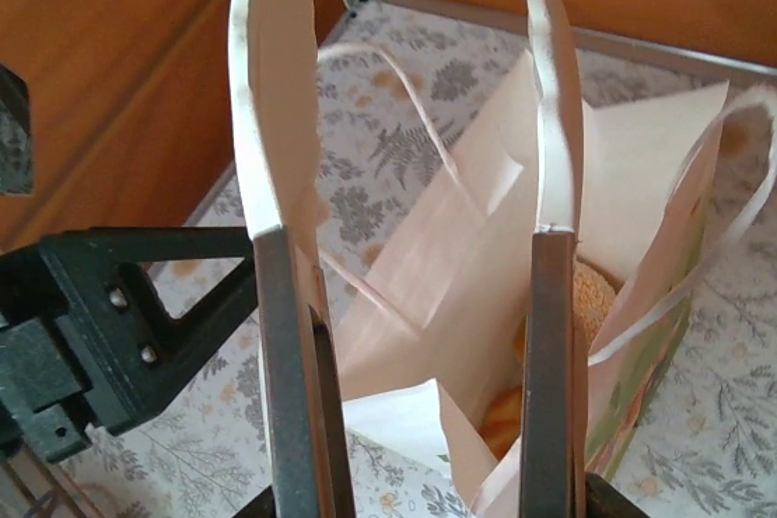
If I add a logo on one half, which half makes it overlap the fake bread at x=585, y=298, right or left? right
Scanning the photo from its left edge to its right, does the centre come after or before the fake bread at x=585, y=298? before
